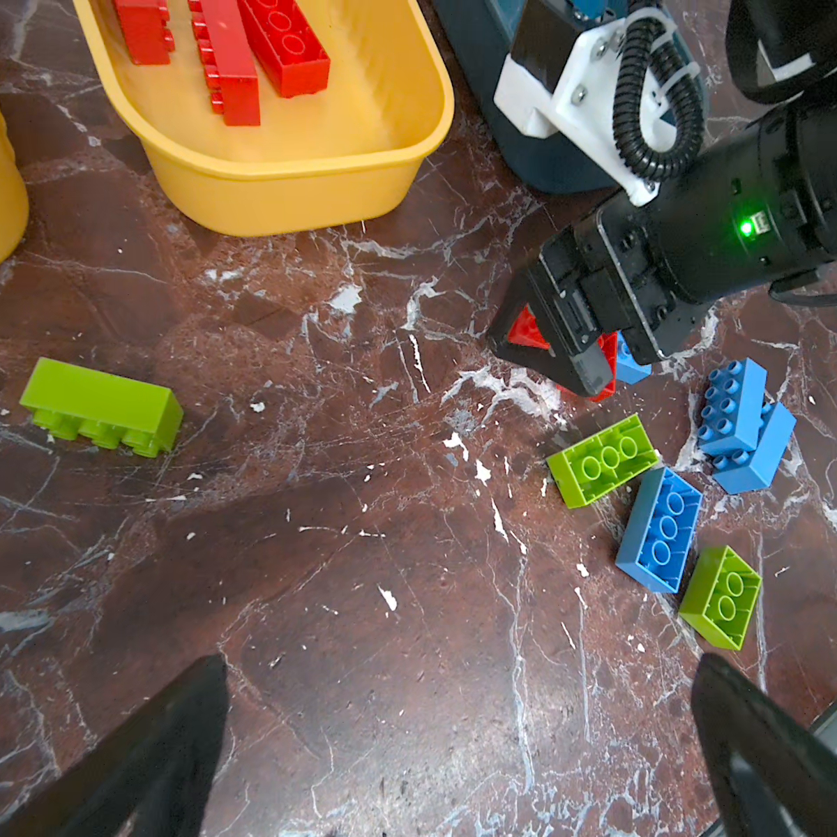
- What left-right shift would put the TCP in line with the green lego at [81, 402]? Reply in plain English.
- Close to 150 mm to the left.
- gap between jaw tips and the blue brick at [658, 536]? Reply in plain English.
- 227 mm from the fingertips.
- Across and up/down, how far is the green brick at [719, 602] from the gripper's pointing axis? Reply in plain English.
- It's 159 mm to the right and 134 mm down.
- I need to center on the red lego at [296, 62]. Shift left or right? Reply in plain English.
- The red lego at [296, 62]? left.
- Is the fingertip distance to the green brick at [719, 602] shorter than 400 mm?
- yes
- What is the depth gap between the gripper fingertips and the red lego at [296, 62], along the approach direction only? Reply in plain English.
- Something like 279 mm.
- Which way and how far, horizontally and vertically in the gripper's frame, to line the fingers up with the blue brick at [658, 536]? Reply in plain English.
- In the gripper frame, pointing the fingers straight at the blue brick at [658, 536] calls for a shift of 124 mm to the right and 101 mm down.
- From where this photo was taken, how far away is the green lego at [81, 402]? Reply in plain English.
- Approximately 189 mm.
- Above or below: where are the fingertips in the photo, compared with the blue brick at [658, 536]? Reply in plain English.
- The fingertips appear below the blue brick at [658, 536] in the photo.
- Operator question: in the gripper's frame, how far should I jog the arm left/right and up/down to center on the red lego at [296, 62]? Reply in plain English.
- The alignment correction needed for the red lego at [296, 62] in the tool frame is 93 mm to the left and 138 mm up.
